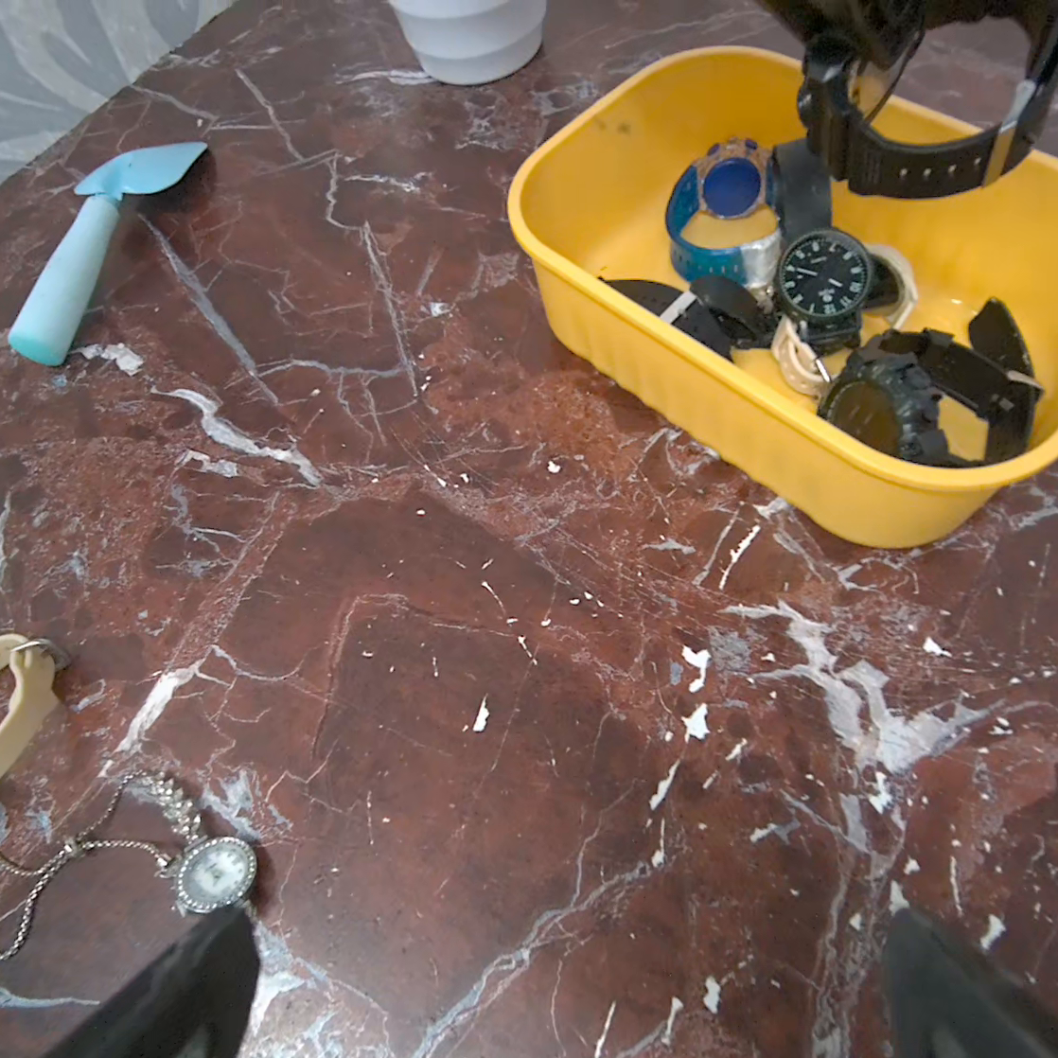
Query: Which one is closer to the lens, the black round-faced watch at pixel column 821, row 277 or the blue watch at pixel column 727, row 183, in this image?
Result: The black round-faced watch.
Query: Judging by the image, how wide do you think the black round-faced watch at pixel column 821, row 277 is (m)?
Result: ~0.039 meters.
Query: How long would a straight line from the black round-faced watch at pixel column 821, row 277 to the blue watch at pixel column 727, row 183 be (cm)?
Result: ~9.9 centimeters.
